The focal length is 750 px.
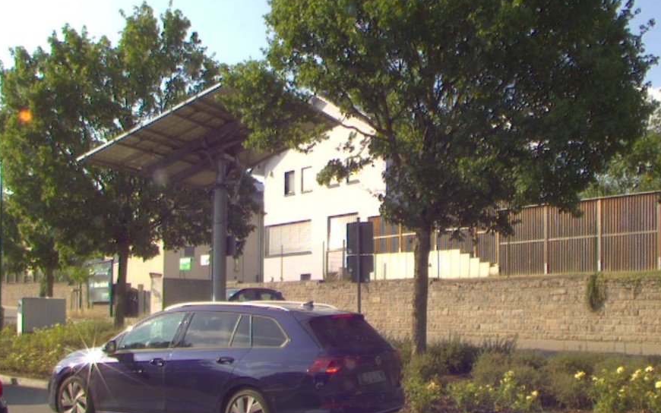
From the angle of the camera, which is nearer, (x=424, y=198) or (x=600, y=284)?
(x=424, y=198)

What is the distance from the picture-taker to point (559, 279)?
2437 centimetres

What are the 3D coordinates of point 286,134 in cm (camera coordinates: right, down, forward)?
(-66, -104, 1157)

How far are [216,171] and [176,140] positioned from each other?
87.4 inches

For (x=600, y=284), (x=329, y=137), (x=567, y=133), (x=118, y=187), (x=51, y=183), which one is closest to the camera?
(x=567, y=133)

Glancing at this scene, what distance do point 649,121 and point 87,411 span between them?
7919 millimetres

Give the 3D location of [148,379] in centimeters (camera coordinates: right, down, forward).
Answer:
(-198, 182, 797)

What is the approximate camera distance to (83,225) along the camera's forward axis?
19.0 metres

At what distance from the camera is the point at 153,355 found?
26.5 ft

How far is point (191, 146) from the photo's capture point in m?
15.2

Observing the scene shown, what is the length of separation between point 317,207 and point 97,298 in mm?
18571

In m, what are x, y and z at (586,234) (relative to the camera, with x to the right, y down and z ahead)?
(8.96, 0.99, 26.28)

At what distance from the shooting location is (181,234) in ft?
63.4

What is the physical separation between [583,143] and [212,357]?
209 inches

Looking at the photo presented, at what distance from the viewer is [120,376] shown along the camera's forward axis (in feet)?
27.1

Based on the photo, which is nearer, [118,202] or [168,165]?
[168,165]

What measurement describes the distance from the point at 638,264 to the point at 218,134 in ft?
52.9

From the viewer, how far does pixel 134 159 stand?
1520 cm

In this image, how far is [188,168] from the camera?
16.5 meters

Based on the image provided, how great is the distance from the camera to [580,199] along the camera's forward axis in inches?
495

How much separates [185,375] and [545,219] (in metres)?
21.9

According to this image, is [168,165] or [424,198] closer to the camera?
[424,198]

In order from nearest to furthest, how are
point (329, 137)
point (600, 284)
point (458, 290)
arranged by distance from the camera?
point (329, 137) < point (600, 284) < point (458, 290)
